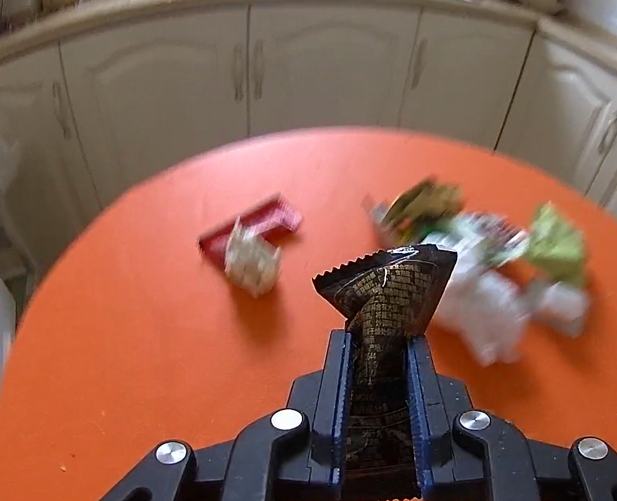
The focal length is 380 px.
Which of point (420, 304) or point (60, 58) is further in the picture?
point (60, 58)

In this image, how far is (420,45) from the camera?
77.0 centimetres

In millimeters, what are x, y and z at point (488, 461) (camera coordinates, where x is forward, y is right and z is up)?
(57, 30, -37)

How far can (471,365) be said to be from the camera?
0.245 m

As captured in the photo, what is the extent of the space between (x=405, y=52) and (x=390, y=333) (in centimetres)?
82.4

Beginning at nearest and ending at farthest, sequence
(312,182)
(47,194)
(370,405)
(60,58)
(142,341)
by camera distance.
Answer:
(370,405) < (142,341) < (312,182) < (60,58) < (47,194)

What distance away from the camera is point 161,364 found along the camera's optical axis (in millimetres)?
244

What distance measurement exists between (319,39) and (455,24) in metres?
0.324

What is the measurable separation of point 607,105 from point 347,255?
818 mm

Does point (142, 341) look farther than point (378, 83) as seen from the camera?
No

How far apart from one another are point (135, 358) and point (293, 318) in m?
0.115

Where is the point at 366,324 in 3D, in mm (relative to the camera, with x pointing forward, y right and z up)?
(114, 17, -22)

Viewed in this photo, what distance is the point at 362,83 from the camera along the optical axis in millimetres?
801

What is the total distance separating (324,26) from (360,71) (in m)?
0.139

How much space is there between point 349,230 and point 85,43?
59.8cm

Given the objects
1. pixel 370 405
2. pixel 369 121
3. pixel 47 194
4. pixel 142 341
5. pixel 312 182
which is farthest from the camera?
pixel 369 121

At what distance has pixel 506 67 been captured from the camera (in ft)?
2.861

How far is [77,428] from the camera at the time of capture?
0.206 m

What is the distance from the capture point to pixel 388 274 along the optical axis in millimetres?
119

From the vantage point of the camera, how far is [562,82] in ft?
2.593

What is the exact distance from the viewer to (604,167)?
0.743m

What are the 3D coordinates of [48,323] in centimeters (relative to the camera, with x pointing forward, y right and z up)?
(25.9, -20.6, -5.6)
